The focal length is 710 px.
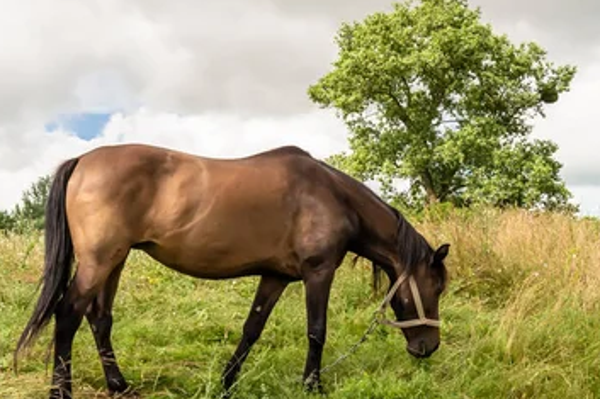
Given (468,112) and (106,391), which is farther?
(468,112)

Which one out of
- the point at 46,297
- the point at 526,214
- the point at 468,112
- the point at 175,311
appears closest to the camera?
the point at 46,297

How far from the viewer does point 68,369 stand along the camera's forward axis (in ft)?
17.4

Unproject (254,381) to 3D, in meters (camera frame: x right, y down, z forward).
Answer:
(-0.36, 1.44, 5.68)

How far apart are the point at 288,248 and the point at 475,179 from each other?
2073cm

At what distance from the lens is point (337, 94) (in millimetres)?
28702

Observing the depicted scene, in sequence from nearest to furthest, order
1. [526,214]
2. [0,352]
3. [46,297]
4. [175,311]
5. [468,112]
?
[46,297]
[0,352]
[175,311]
[526,214]
[468,112]

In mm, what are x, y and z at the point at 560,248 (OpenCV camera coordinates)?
(3336, 631, 8817)

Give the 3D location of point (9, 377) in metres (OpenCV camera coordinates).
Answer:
(-2.14, 1.33, 5.51)

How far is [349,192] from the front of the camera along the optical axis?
5.83m

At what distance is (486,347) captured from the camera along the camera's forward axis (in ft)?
20.6

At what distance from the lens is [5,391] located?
486 cm

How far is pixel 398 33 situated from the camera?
27.4 meters

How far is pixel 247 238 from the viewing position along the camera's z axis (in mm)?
5457

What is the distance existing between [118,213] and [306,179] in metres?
1.44

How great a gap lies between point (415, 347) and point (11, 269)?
6.36m

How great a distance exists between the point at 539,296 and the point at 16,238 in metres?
8.52

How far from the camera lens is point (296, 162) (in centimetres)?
578

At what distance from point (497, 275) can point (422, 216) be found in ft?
11.6

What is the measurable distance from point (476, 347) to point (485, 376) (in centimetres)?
62

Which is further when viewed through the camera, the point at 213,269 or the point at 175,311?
the point at 175,311

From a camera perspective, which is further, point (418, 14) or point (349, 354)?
point (418, 14)

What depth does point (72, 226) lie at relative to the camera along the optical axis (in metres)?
5.28
